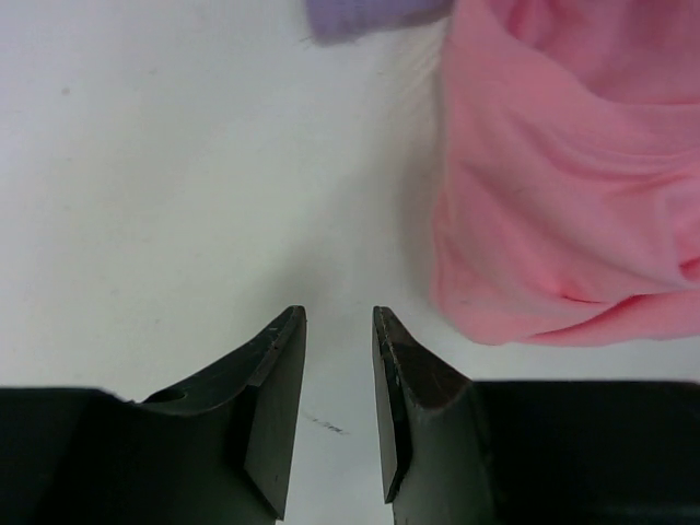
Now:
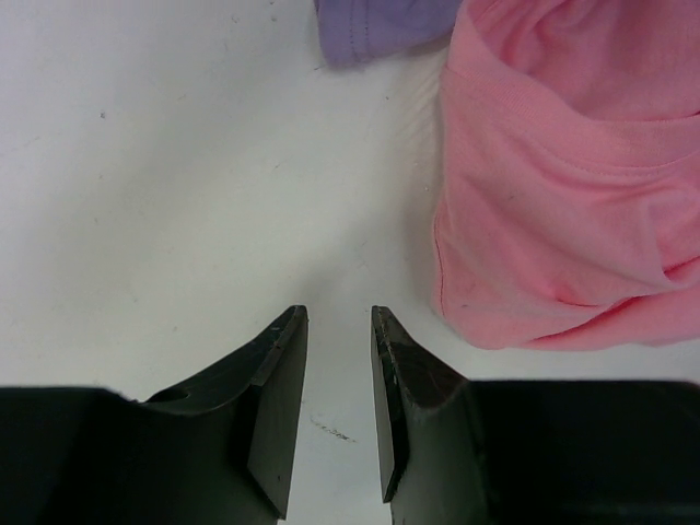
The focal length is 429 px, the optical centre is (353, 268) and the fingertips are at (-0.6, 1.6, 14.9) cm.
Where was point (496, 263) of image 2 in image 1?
[498, 258]
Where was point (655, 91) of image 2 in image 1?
[679, 69]
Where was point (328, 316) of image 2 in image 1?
[320, 309]
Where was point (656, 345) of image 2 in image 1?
[665, 341]
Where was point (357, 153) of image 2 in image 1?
[347, 135]
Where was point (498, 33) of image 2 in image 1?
[506, 2]
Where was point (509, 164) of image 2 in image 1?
[516, 152]
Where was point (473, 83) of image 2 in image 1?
[478, 60]
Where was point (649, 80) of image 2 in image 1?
[672, 56]
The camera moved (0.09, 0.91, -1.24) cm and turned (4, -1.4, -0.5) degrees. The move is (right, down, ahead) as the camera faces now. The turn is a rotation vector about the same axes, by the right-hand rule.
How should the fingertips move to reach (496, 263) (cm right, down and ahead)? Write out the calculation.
Match in image 1: (498, 258)
Lens distortion: small
With the camera's turn undone = (498, 258) rotated by (-4, 1.4, 0.5) degrees = (510, 289)
Parallax in y = 289 − 263 = 26 px
Pixels from centre = 289 − 268 = 21 px
Depth = (focal length × move down − pixels from centre × move ahead) / parallax = (429 × 0.91 − 21 × (-1.24)) / 26 = (390.39 − (-26.04)) / 26 = 416.43 / 26 = 16.0 cm
Right of the camera = (x − centre x) × depth / focal length = (496 − 353) × 16.0 / 429 = 5.3 cm
Down from the camera = (y − centre y) × depth / focal length = (263 − 268) × 16.0 / 429 = -0.2 cm
Offset = (right, down, depth) − fingertips = (5.3, -0.2, 16.0) − (-0.6, 1.6, 14.9) = (5.9, -1.8, 1.1) cm
Is that point where the fingertips would close? no
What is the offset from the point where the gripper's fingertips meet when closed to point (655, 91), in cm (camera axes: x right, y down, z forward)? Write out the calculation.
Match in image 1: (679, 69)
Lens distortion: small
With the camera's turn undone = (679, 69) rotated by (-4, 1.4, 0.5) degrees = (688, 104)
Parallax in x = 688 − 655 = 33 px
Pixels from centre = 688 − 353 = 335 px
Depth = (focal length × move right − pixels from centre × move ahead) / parallax = (429 × 0.09 − 335 × (-1.24)) / 33 = (38.61 − (-415.4)) / 33 = 454.01 / 33 = 13.8 cm
Right of the camera ≈ 9.9 cm
Down from the camera ≈ -5.8 cm
Offset = (right, down, depth) − fingertips = (9.9, -5.8, 13.8) − (-0.6, 1.6, 14.9) = (10.5, -7.4, -1.1) cm
Is that point where the fingertips would close? no
